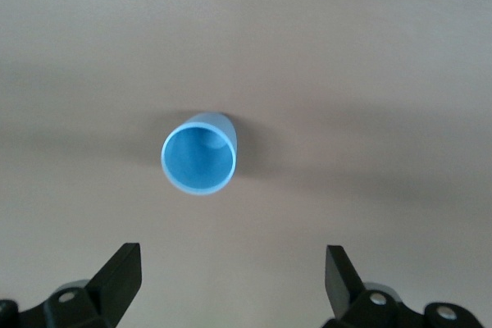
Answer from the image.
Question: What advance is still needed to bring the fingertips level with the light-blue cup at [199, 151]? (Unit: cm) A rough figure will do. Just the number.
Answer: 26

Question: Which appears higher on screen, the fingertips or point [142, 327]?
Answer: the fingertips

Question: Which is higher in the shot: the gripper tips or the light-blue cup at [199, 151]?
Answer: the light-blue cup at [199, 151]

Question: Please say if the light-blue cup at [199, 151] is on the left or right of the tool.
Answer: left

